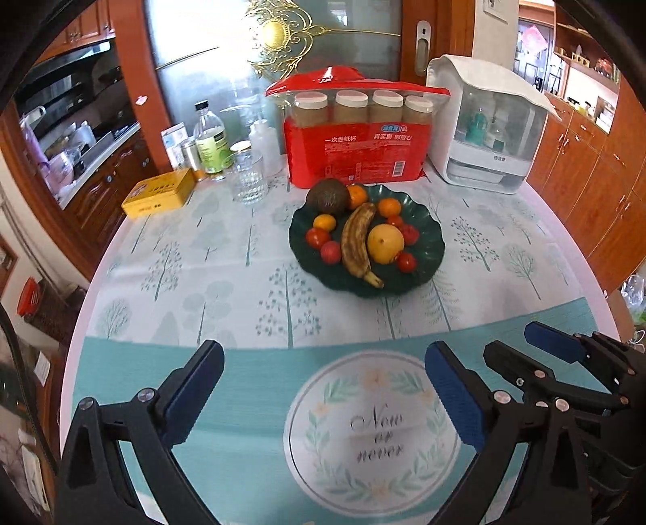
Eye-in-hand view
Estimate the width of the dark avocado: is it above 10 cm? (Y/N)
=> N
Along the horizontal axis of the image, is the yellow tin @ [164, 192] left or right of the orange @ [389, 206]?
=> left
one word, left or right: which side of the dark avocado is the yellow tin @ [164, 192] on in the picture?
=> left
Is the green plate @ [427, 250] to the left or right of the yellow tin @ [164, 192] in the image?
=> right
